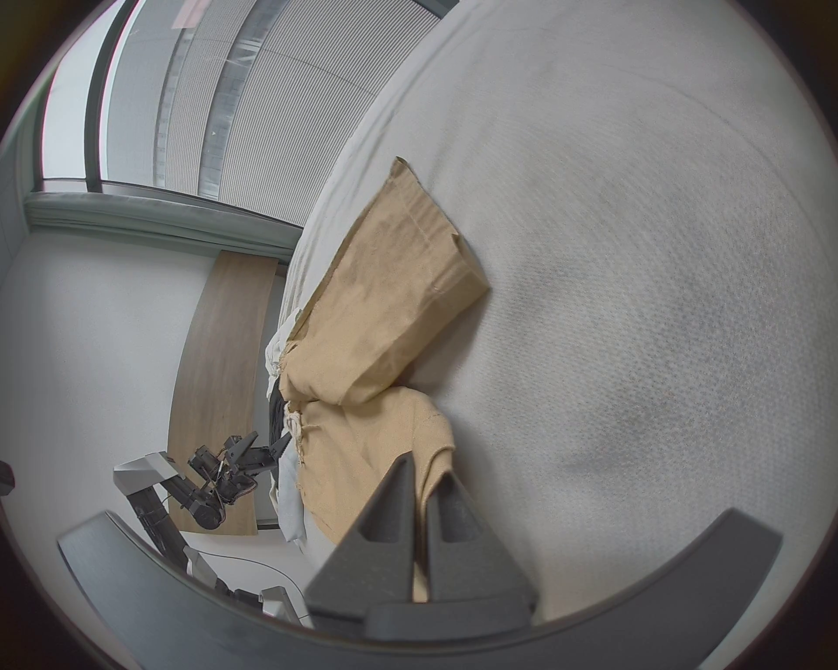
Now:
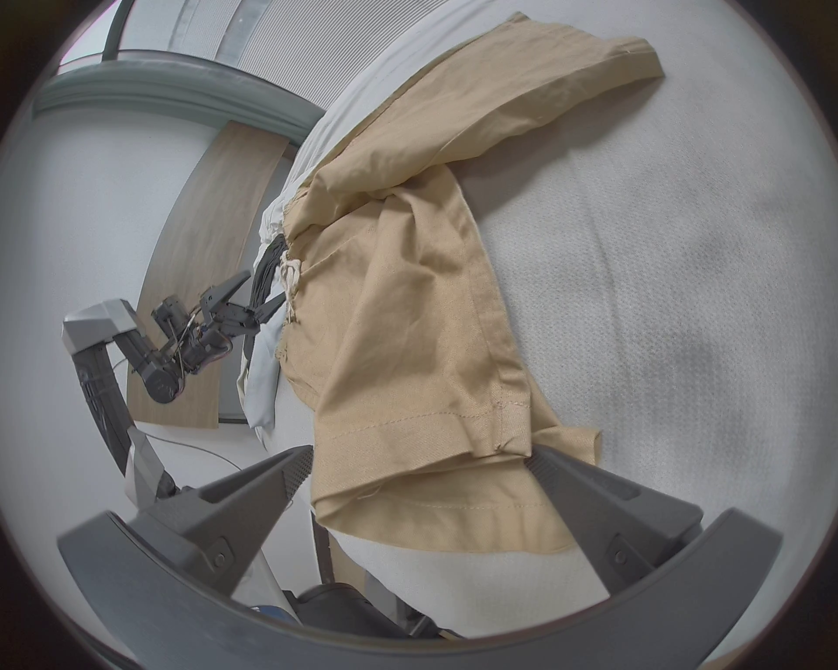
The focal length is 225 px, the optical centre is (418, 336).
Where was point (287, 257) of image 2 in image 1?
[289, 409]
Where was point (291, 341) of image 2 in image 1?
[305, 479]
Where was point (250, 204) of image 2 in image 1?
[255, 328]
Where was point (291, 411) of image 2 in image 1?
[316, 531]
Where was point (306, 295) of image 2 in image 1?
[309, 443]
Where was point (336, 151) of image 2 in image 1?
[306, 312]
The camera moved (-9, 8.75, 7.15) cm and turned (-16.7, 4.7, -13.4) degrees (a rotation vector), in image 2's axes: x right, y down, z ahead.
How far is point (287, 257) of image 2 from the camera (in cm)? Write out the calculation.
Match in image 1: (289, 409)
Lens distortion: too large to triangulate
Depth by eye ≈ 31.5 cm
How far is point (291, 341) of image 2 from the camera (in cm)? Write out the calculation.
Match in image 1: (305, 479)
Lens distortion: too large to triangulate
Depth by eye ≈ 28.8 cm
